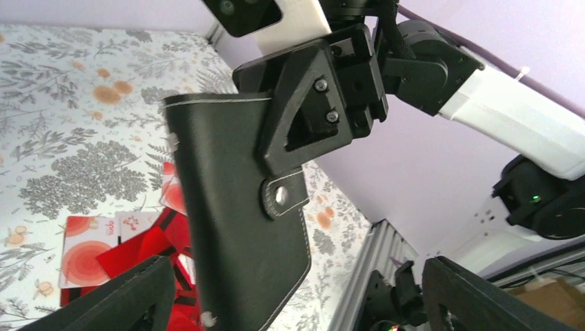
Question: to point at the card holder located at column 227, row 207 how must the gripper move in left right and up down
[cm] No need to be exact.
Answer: Left: 3cm, then up: 0cm.

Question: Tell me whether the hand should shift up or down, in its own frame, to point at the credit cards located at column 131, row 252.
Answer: Down.

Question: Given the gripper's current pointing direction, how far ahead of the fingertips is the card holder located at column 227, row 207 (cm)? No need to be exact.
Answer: ~3cm.

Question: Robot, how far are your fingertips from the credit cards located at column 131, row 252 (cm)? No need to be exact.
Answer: ~36cm.

